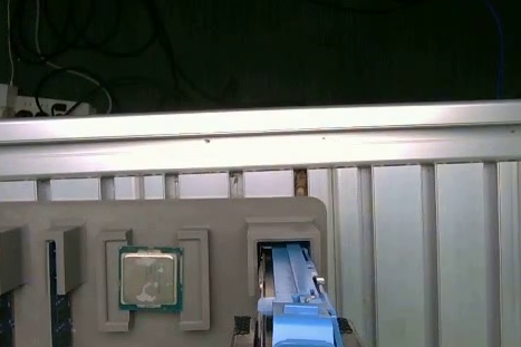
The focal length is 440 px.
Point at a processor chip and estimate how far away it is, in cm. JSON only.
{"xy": [151, 278], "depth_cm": 25.3}
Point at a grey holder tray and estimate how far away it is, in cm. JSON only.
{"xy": [218, 228], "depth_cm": 26.5}
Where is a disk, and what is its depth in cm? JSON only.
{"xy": [291, 285], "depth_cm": 16.9}
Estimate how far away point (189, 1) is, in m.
1.09
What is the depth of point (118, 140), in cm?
27.2
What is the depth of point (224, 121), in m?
0.27
